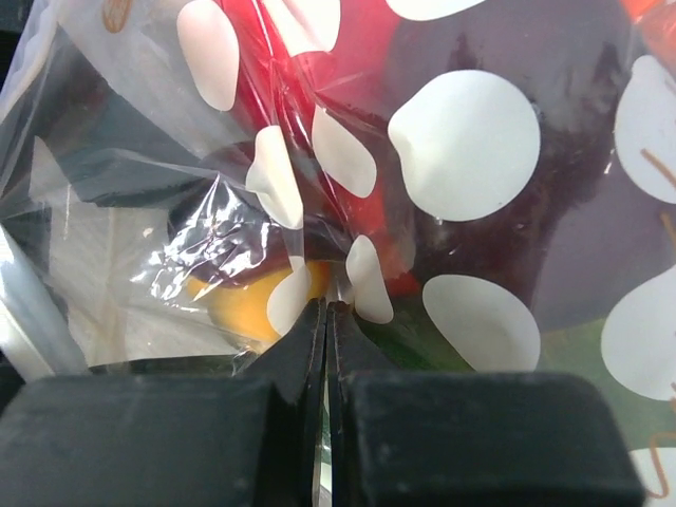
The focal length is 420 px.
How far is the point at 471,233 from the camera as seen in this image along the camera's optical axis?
100 mm

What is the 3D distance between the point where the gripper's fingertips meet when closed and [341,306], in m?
0.02

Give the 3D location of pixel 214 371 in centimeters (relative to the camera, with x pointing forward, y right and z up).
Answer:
(14.6, -4.1, -4.0)

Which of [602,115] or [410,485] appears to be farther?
[602,115]

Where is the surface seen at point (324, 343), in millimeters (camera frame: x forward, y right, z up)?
(103, -2, -21)

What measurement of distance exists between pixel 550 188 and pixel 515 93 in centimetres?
2.2

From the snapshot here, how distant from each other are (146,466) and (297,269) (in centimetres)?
10.6

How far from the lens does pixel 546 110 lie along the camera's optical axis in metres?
0.09

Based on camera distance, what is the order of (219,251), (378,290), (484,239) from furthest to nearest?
(219,251) > (378,290) > (484,239)

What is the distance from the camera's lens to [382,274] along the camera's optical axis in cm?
11.8

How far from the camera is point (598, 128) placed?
0.271 ft

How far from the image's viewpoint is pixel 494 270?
0.10 m

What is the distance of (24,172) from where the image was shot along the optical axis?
126mm

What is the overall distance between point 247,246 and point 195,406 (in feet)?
0.36

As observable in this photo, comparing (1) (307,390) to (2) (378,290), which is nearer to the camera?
(1) (307,390)

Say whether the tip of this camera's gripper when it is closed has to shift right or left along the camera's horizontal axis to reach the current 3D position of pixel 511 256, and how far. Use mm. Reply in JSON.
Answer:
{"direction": "right", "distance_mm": 45}

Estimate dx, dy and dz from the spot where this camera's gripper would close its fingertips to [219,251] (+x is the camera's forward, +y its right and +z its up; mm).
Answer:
(-6, -37, 20)

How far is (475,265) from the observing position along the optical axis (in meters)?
0.10

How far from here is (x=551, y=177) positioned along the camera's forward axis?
89 mm

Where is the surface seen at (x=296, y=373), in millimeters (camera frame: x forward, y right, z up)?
(81, -7, -23)

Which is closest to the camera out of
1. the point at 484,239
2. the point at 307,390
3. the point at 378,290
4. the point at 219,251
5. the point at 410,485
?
the point at 410,485

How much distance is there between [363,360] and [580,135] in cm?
6.5

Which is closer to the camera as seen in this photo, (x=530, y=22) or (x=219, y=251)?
(x=530, y=22)

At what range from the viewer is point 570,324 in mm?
94

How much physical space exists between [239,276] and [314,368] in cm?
6.6

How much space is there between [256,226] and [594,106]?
0.10 m
